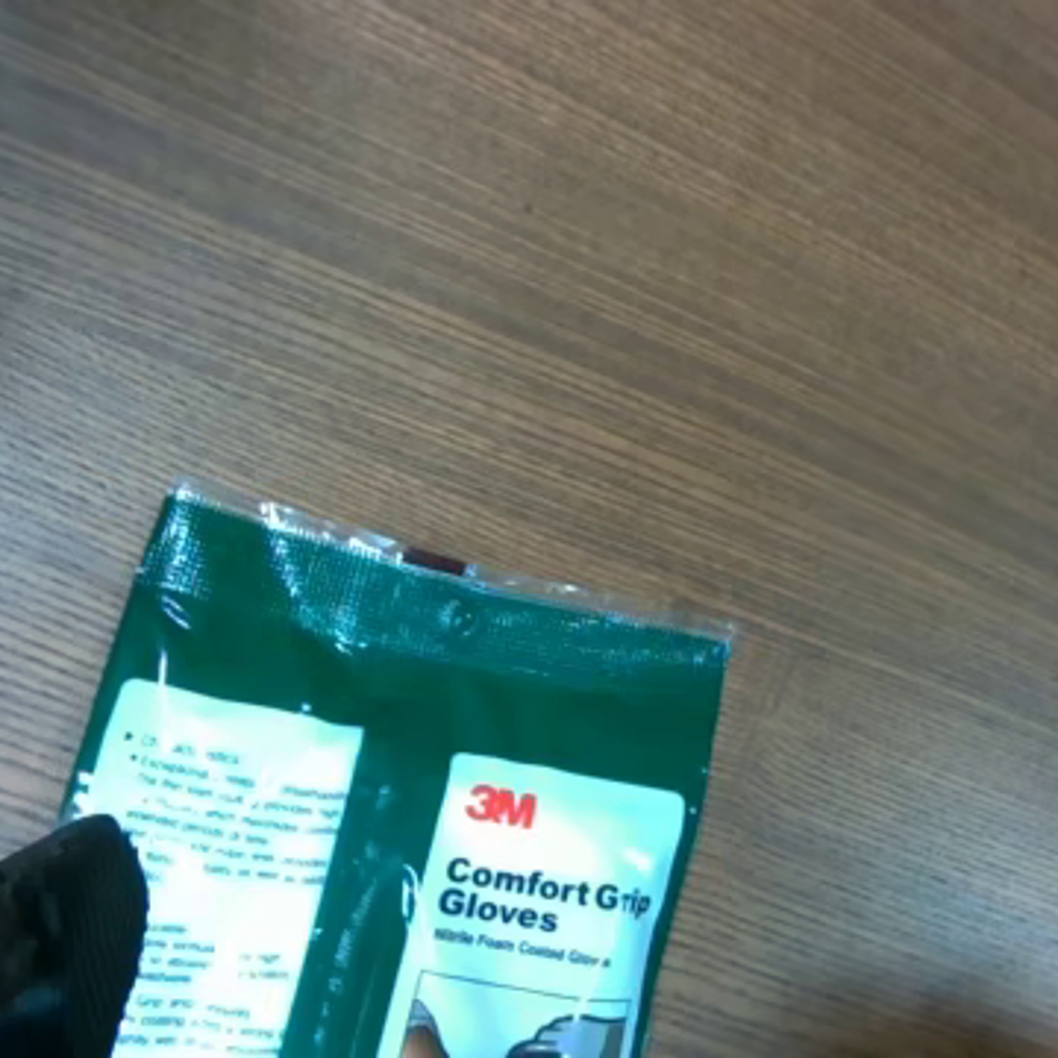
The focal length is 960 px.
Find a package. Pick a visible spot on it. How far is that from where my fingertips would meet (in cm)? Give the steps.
Where the fingertips would meet: pixel (631, 868), depth ≈ 9.5 cm
Package: pixel (392, 762), depth ≈ 21.1 cm
Ahead = object depth - fingertip depth = 21.1 - 9.5 = 11.6 cm
Right of the fingertips ≈ -5.4 cm
Down from the fingertips ≈ 1.7 cm
Straight-line distance = sqrt(ahead^2 + right^2 + down^2) = sqrt(11.6^2 + (-5.4)^2 + 1.7^2) = 12.9 cm
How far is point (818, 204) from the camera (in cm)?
27.4
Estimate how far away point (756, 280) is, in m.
0.265
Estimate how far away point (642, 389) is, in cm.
25.1
